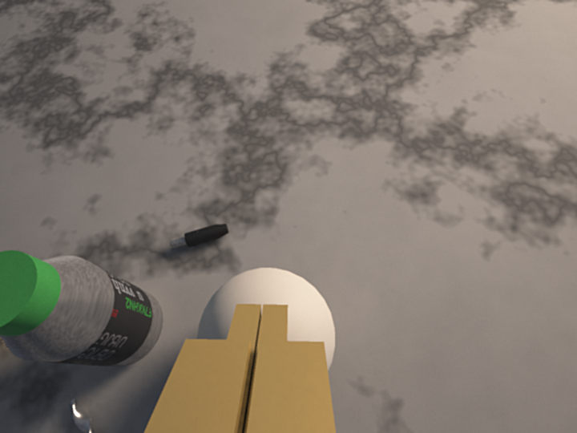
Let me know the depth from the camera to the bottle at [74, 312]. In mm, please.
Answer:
about 140 millimeters
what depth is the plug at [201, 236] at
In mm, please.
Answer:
about 223 millimeters
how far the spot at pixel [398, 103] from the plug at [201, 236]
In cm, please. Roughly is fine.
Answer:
about 18 centimeters
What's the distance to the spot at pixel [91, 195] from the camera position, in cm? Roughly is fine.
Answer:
about 25 centimeters
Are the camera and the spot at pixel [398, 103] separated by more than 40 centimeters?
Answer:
nope
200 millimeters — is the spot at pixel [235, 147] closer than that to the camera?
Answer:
nope
